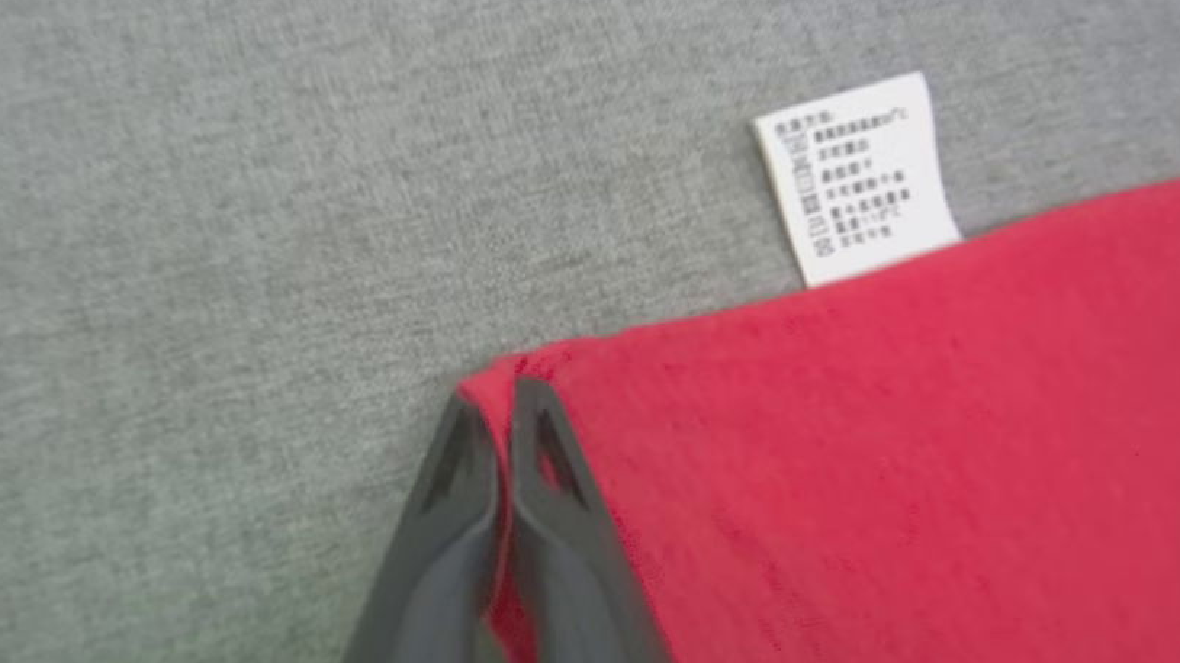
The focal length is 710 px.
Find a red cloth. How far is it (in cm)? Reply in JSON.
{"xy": [1025, 480], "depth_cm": 9.9}
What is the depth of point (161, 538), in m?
0.090
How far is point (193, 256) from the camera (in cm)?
9.8
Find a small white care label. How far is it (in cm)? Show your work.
Pixel: (851, 144)
Edges: (837, 95), (887, 263)
Size in the image = √((887 − 837)² + (263 − 95)²) = 175 px
True size ≈ 2.7 cm
Depth = focal length × true size / size in the image = 710 × 2.7 / 175 = 11.0 cm
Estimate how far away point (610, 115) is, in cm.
10.6
